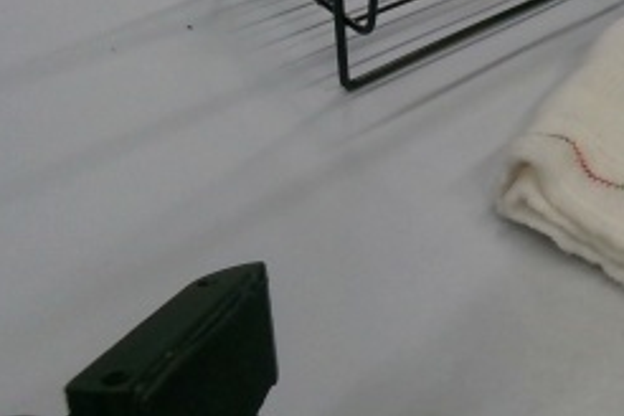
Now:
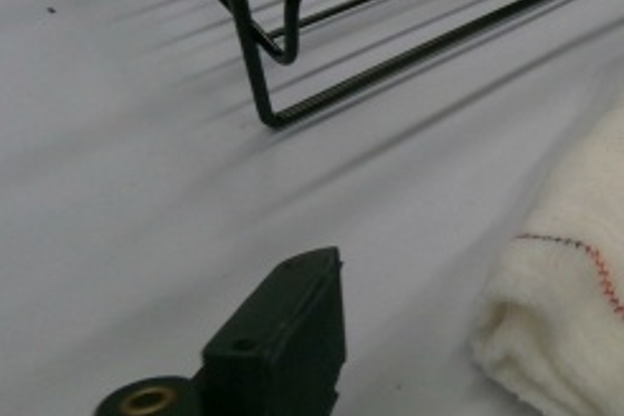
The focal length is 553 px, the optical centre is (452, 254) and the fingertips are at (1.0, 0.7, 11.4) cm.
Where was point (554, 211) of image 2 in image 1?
[545, 121]
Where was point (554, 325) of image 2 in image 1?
[548, 179]
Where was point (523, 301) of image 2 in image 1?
[528, 160]
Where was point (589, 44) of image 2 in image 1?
[564, 35]
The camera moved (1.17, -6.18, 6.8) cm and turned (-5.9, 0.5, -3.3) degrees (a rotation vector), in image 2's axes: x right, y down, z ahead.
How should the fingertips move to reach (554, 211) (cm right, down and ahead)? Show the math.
In image 1: (545, 121)
Lens distortion: small
Corrected for the turn = (545, 121) rotated by (5.9, -0.5, 3.3) degrees = (552, 65)
Shift in y = 65 - 211 = -146 px
Pixels from centre = 65 - 254 = -189 px
Depth = (focal length × move down - pixels from centre × move ahead) / shift = (553 × (-6.18) - (-189) × 6.8) / (-146) = (-3417.54 - (-1285.2)) / (-146) = -2132.34 / (-146) = 14.6 cm
Right of the camera = (x - centre x) × depth / focal length = (554 - 452) × 14.6 / 553 = 2.7 cm
Down from the camera = (y - centre y) × depth / focal length = (211 - 254) × 14.6 / 553 = -1.1 cm
From the fingertips = (right, down, depth) - fingertips = (2.7, -1.1, 14.6) - (1.0, 0.7, 11.4) = (1.7, -1.8, 3.2) cm
Would closing now pinch that exact spot? no
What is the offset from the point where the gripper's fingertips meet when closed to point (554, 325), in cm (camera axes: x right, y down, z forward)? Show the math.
In image 1: (548, 179)
Lens distortion: small
Corrected for the turn = (548, 179) rotated by (5.9, -0.5, 3.3) degrees = (551, 126)
Shift in y = 126 - 325 = -199 px
Pixels from centre = 126 - 254 = -128 px
Depth = (focal length × move down - pixels from centre × move ahead) / shift = (553 × (-6.18) - (-128) × 6.8) / (-199) = (-3417.54 - (-870.4)) / (-199) = -2547.14 / (-199) = 12.8 cm
Right of the camera = (x - centre x) × depth / focal length = (554 - 452) × 12.8 / 553 = 2.4 cm
Down from the camera = (y - centre y) × depth / focal length = (325 - 254) × 12.8 / 553 = 1.6 cm
From the fingertips = (right, down, depth) - fingertips = (2.4, 1.6, 12.8) - (1.0, 0.7, 11.4) = (1.4, 0.9, 1.4) cm
Would closing now pinch that exact spot? maybe
